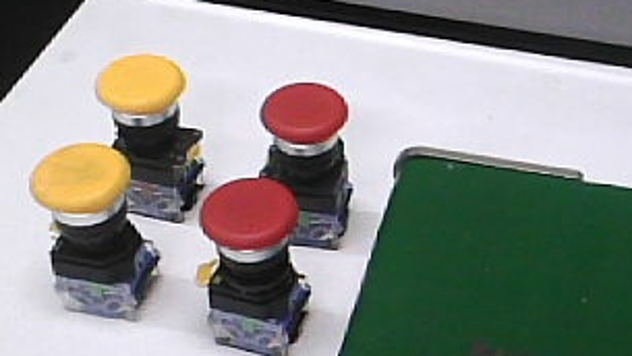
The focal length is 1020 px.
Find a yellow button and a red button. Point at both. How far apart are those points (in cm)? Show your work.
Yellow button: pixel (81, 176), depth ~ 40.7 cm
Red button: pixel (303, 112), depth ~ 44.6 cm
Gap across the image ~ 8.7 cm
Depth gap = 44.6 - 40.7 = 3.9 cm
Distance = sqrt(gap across the image**2 + depth gap**2) = sqrt(8.7**2 + 3.9**2) = 9.5 cm
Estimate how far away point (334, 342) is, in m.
0.451
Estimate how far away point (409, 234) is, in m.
0.404
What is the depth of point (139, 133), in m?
0.460
